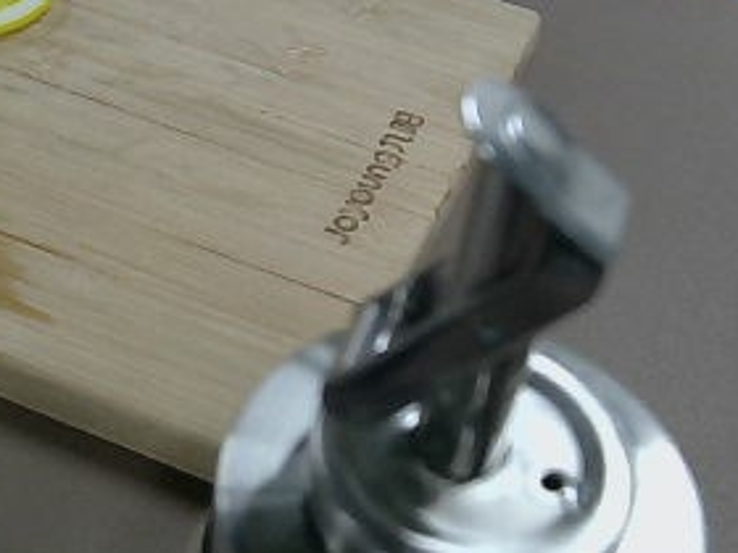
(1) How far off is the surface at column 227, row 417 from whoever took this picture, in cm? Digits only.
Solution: 31.3
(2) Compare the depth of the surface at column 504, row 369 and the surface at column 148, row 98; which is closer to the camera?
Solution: surface at column 504, row 369
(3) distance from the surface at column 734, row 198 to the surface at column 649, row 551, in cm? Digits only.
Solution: 32.5
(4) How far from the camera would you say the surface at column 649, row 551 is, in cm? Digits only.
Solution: 12.4
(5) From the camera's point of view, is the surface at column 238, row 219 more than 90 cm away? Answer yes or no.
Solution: no
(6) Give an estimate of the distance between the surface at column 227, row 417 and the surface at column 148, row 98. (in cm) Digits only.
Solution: 13.4
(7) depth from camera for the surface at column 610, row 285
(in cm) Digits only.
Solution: 39.0
